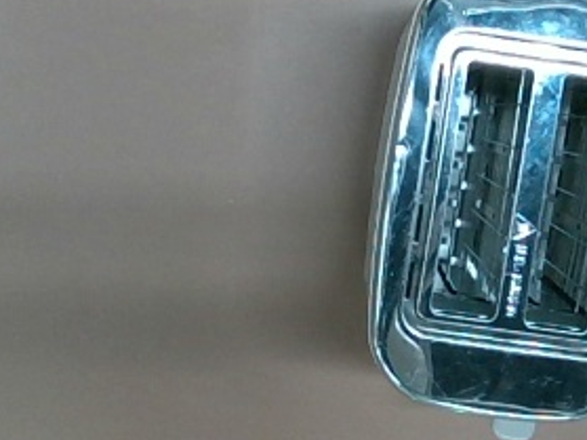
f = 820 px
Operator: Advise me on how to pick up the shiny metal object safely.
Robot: Unplug it, let it cool, grip both sides.
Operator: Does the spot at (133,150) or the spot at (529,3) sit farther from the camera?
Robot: the spot at (133,150)
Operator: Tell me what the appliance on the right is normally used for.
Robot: It is normally used for browning slices of bread.
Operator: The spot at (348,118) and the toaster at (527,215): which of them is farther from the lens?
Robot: the spot at (348,118)
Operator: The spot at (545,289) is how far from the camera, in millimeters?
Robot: 516 millimetres
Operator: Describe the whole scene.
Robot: A shiny silver toaster with two long slots sits on the right, partly cut off by the edge of the view. Its slots look empty, with wire racks visible inside. The rest of the view is a plain, bare greyish-brown surface.
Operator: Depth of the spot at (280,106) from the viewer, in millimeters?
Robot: 613 millimetres
